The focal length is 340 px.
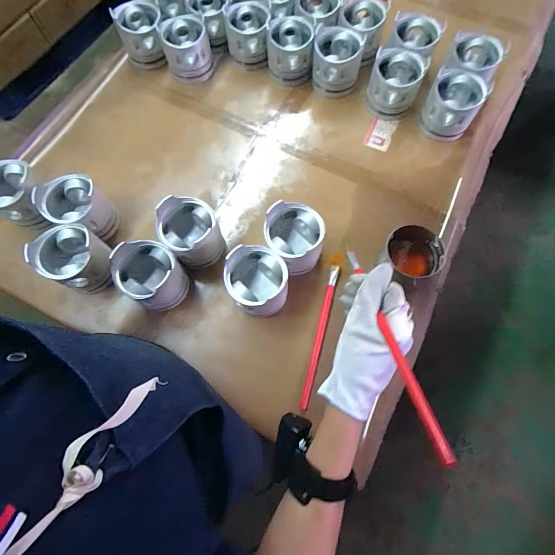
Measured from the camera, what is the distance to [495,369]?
1614 mm

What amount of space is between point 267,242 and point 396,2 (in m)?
0.80

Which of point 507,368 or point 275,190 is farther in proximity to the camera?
point 507,368

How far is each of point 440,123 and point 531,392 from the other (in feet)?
4.67

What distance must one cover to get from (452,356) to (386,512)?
0.78 metres

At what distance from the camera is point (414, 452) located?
1525 millimetres

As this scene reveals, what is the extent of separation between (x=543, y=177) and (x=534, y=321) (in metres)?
0.74

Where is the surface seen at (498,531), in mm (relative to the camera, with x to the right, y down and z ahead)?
(890, 1023, 1381)

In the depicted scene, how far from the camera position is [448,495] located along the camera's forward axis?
146.4 centimetres

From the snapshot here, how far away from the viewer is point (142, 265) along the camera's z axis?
619mm

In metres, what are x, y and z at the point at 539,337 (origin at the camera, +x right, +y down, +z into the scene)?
(1.178, 0.269, 1.542)

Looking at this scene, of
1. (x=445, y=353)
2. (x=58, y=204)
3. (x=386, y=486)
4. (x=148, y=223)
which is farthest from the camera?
(x=445, y=353)

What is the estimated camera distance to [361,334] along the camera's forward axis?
0.33m

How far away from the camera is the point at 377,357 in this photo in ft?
1.08

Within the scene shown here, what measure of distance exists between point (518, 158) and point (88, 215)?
205.5 centimetres

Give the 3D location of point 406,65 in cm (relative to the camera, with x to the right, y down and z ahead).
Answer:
(28.6, -46.9, 76.0)

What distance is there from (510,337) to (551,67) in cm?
153.7

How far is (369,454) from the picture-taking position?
0.56m

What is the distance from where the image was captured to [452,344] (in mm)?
1687

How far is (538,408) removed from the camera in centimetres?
151.8

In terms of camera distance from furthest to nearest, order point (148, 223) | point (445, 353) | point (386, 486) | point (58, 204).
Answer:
1. point (445, 353)
2. point (386, 486)
3. point (148, 223)
4. point (58, 204)

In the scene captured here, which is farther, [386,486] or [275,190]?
[386,486]

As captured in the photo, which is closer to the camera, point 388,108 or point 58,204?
point 58,204
